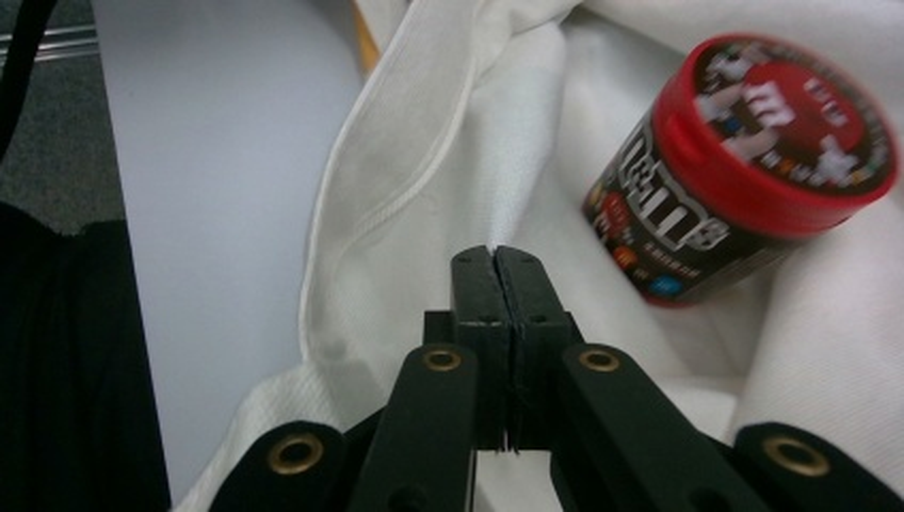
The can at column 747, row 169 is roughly 5.8 cm across.
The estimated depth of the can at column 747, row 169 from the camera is 11.6 cm.
